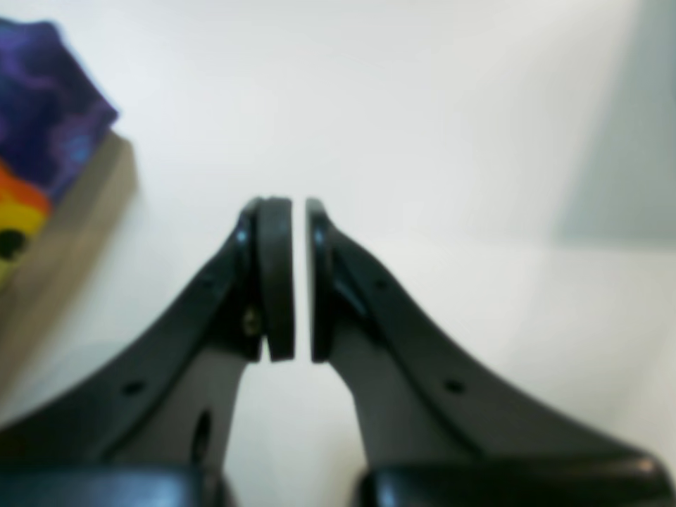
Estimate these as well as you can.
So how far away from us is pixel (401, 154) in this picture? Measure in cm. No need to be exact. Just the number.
25
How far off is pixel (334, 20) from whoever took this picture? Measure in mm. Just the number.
257
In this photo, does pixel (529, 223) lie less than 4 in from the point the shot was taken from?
no
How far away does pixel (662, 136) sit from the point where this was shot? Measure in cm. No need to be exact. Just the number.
33
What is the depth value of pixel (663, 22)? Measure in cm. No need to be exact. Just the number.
36
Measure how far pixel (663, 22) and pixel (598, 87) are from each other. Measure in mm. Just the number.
118
